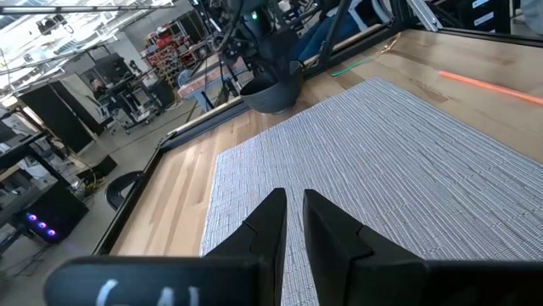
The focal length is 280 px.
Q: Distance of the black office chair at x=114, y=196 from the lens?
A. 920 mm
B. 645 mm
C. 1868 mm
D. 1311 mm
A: B
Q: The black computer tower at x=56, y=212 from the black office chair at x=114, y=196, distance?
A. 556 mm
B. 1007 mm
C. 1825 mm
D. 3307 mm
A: D
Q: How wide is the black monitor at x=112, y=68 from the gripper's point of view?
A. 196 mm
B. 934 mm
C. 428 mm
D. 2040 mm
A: C
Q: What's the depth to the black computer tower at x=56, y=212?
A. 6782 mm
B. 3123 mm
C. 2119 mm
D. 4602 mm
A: B
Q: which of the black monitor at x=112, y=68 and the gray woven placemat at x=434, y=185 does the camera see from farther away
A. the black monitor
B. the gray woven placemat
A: A
